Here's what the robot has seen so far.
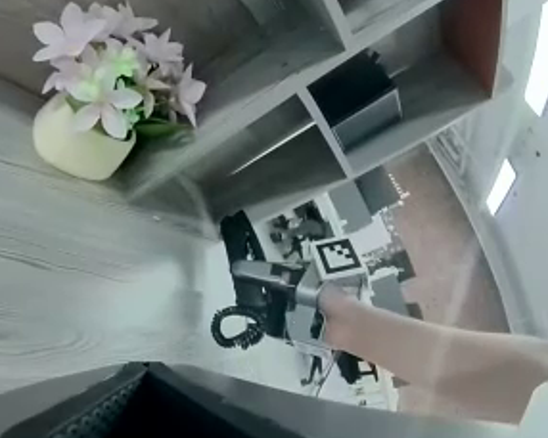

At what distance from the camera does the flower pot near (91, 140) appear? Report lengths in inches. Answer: Around 10.7 inches
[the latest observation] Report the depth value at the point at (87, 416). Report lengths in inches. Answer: Around 2.3 inches
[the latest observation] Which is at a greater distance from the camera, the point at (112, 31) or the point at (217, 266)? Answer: The point at (217, 266)
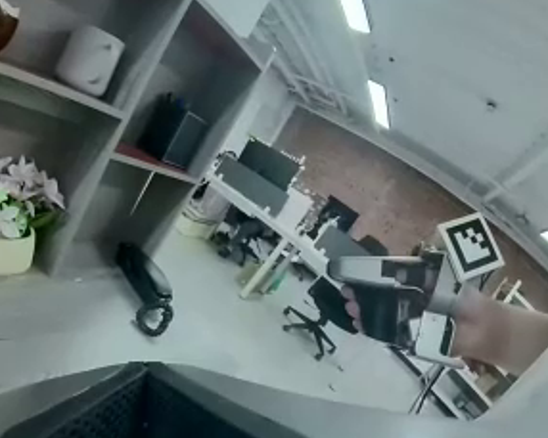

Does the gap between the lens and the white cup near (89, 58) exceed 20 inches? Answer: No
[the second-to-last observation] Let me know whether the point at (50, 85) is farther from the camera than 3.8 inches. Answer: Yes
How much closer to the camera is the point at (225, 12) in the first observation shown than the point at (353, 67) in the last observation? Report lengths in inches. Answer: 134.6 inches
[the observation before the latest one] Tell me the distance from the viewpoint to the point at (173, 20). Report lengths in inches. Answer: Around 11.9 inches
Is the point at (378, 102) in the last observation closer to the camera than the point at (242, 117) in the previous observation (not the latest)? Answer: No
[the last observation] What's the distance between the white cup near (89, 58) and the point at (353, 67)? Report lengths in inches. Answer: Around 159.2 inches
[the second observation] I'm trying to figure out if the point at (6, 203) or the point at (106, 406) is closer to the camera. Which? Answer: The point at (106, 406)
